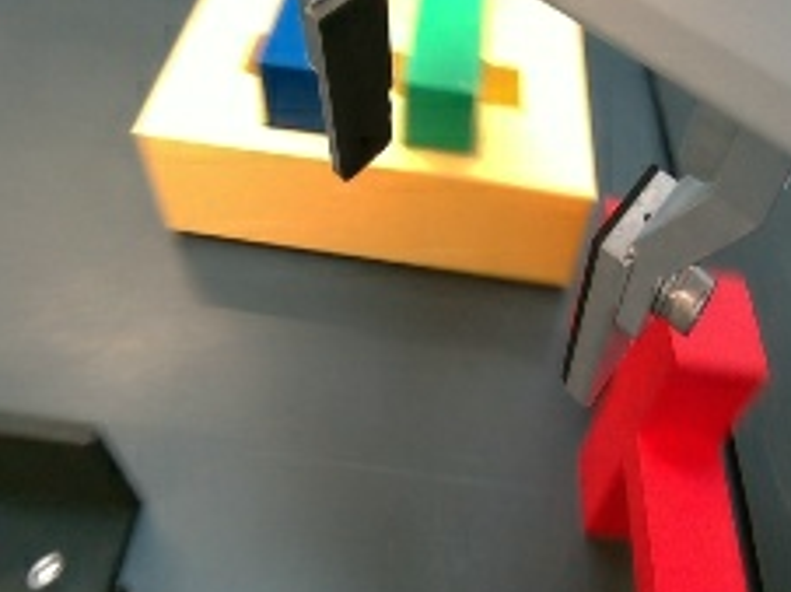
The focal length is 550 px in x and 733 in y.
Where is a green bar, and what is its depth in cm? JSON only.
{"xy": [446, 61], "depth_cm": 26.7}
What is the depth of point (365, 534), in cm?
24.2
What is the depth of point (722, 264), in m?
0.31
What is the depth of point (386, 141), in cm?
18.0
